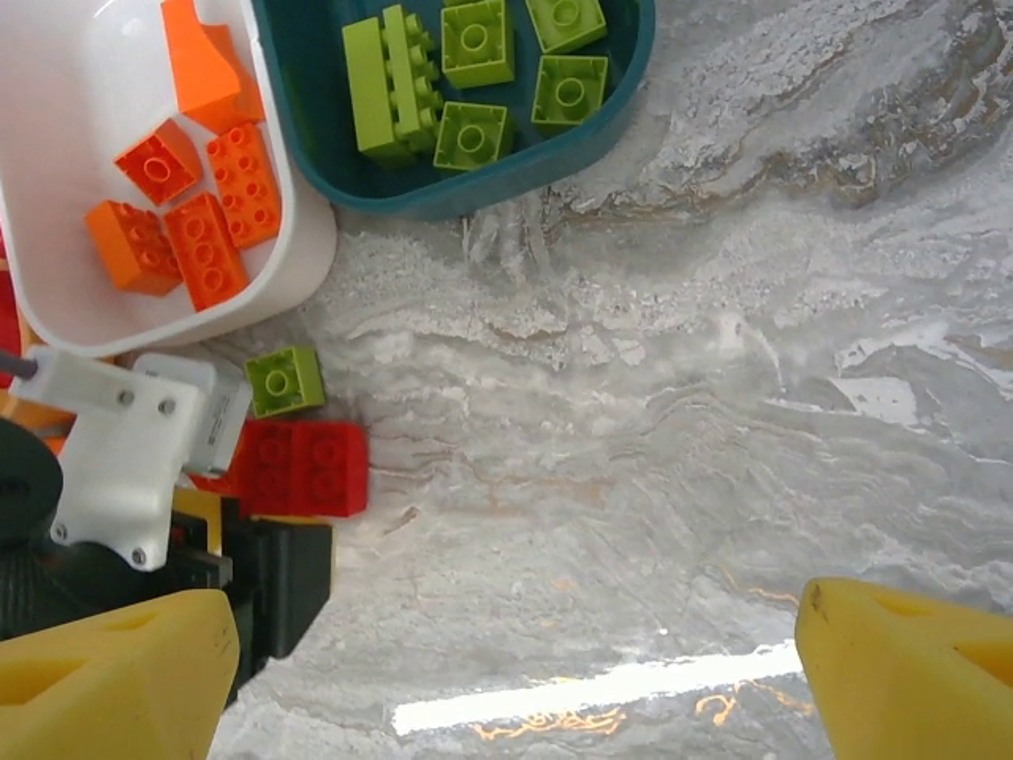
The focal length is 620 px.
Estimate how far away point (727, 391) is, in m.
0.285
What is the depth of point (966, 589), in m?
0.259
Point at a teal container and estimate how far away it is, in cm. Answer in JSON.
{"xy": [477, 189], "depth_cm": 26.4}
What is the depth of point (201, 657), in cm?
8.5
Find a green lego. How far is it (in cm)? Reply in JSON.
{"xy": [287, 382], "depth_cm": 32.3}
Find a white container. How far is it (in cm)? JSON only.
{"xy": [303, 238], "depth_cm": 28.8}
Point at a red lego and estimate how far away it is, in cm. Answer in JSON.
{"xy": [309, 466], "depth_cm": 31.7}
